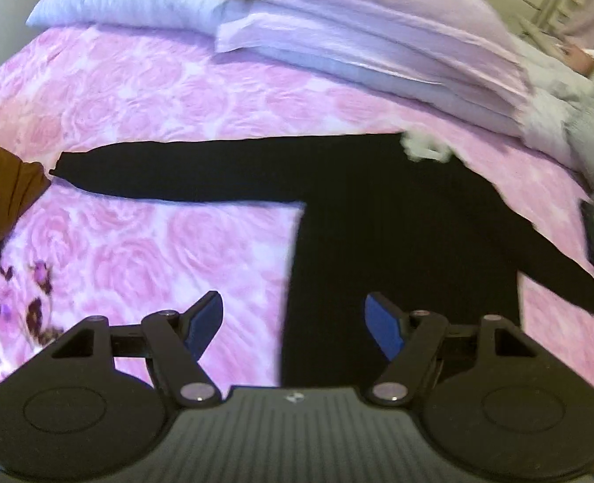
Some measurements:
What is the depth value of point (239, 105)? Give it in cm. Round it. I'd say 61 cm.
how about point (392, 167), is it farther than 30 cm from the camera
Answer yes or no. Yes.
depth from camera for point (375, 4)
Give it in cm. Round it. That's 56 cm.
